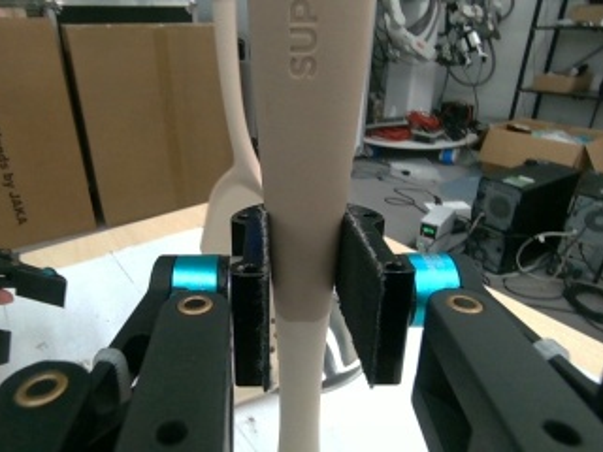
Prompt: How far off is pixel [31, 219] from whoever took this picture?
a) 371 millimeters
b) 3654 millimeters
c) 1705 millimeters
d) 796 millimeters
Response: c

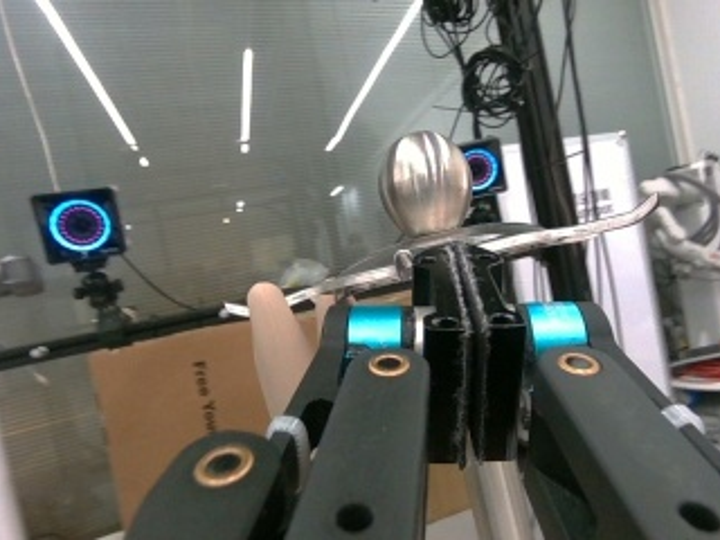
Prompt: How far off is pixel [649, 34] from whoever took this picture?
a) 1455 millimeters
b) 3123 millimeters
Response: b

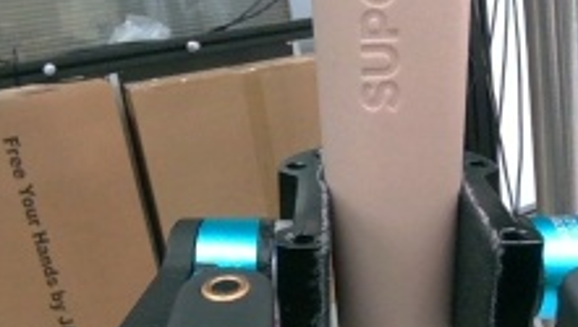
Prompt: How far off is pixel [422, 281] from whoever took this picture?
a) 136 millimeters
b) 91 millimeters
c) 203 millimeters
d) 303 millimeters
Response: b

